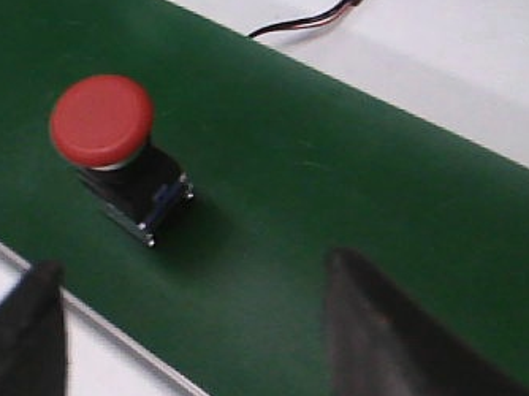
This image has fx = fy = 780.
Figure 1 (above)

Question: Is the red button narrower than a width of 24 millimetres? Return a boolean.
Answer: false

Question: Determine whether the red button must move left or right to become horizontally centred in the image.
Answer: right

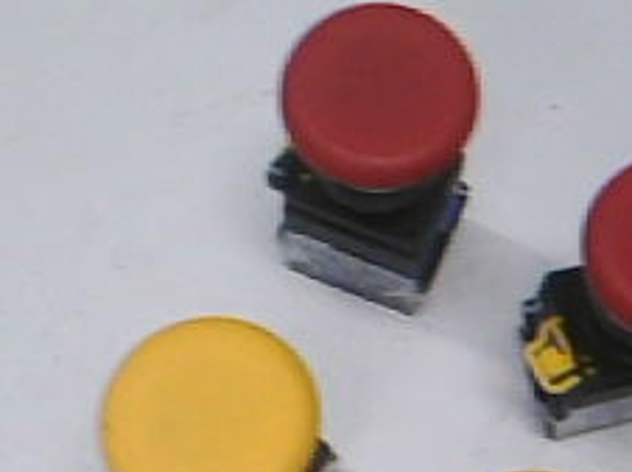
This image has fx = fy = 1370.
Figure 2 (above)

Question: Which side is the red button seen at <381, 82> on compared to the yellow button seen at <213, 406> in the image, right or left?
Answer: right

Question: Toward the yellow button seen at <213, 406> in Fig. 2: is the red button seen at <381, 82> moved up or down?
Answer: down

